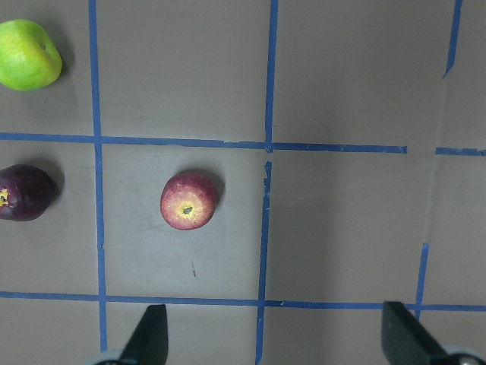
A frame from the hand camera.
Pick the item nearer the photo's left edge: the red apple @ x=188, y=201 or the lime green apple @ x=29, y=54? the lime green apple
A point one quarter of the way from the dark purple apple @ x=24, y=192 toward the red apple @ x=188, y=201 lies on which side of the dark purple apple @ x=24, y=192, left or right? right
Which way should the gripper drift, right or left, to bump into the lime green apple @ x=29, y=54? left
